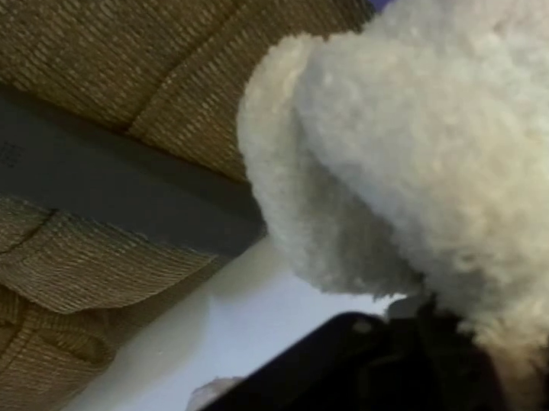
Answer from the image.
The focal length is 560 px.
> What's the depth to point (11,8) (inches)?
around 9.5 in
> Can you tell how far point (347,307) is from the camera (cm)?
around 40.2 cm
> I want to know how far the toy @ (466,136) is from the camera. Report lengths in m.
around 0.108 m
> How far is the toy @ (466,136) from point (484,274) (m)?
around 0.028 m
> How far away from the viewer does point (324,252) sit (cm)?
around 13.6 cm
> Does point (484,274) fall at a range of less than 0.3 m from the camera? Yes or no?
yes
